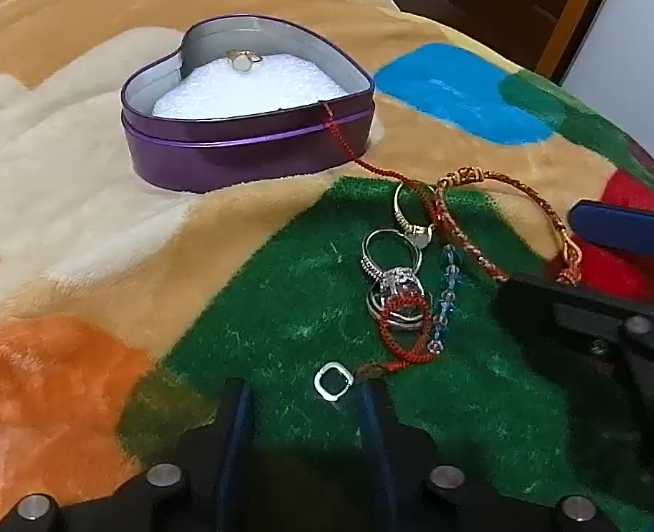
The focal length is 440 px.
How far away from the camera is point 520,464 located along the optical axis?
0.109 m

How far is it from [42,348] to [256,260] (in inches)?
2.93

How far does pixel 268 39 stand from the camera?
0.663 ft

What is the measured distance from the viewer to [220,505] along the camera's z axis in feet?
0.236

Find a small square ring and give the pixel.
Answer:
(333, 382)

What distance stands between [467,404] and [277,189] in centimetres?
9.4

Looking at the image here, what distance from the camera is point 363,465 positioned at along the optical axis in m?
0.107

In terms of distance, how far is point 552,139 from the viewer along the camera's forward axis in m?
0.212

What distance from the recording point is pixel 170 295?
13.1 cm

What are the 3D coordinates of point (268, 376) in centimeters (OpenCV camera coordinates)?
(-1.6, 3.1, 12.0)

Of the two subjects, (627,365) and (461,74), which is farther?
(461,74)

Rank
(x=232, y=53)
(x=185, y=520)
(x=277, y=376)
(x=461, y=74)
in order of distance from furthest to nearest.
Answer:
(x=461, y=74) → (x=232, y=53) → (x=277, y=376) → (x=185, y=520)

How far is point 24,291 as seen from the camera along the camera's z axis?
0.118m

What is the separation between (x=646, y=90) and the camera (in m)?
0.824

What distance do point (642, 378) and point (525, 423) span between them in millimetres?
42

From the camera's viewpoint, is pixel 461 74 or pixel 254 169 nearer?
pixel 254 169

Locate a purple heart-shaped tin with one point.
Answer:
(245, 142)

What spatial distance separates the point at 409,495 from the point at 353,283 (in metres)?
0.077

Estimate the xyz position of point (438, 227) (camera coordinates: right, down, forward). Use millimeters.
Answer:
(40, -14, 156)
